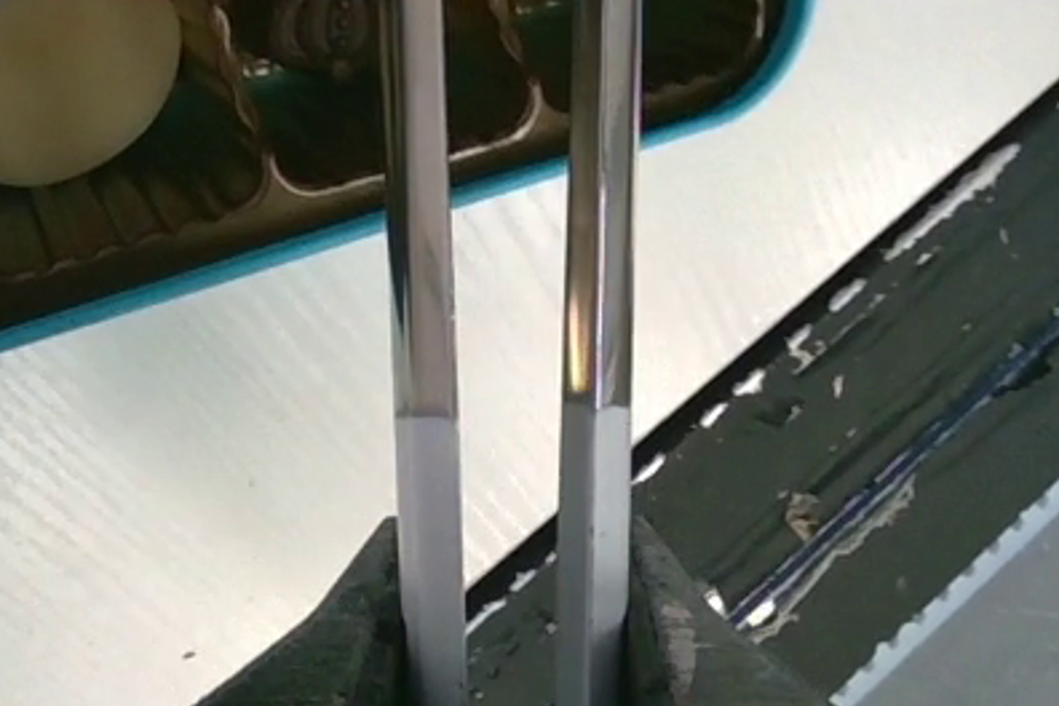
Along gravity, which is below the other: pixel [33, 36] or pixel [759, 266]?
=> Pixel [759, 266]
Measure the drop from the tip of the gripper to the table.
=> About 9.8 cm
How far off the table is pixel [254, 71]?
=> About 4.8 cm
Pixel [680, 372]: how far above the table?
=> About 0.0 cm
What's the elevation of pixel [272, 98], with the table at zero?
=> About 5.1 cm
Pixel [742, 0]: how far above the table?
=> About 5.9 cm
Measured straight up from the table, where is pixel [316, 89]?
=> About 5.2 cm
